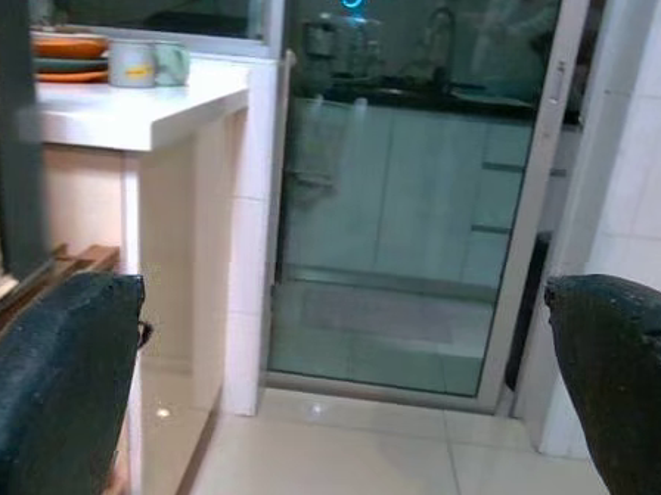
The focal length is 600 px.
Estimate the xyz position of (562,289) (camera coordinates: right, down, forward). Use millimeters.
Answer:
(38, 7, 101)

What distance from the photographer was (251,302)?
1231 mm

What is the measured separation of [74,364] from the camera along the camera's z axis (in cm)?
7.0

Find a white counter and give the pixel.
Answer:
(149, 114)

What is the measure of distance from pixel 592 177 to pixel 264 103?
0.654 meters

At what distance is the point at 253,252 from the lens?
3.925 feet

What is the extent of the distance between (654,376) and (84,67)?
1034mm

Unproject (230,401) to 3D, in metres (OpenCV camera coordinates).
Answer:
(-0.223, 0.339, 1.311)

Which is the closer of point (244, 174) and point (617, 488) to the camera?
point (617, 488)

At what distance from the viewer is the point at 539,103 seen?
126.3cm

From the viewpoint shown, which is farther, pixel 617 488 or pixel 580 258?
pixel 580 258

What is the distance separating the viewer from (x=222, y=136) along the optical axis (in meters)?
1.026

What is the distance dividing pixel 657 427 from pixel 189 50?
113.5 cm

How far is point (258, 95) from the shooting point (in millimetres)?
1108

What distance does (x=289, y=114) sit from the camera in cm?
131.6

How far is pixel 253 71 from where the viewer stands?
43.04 inches
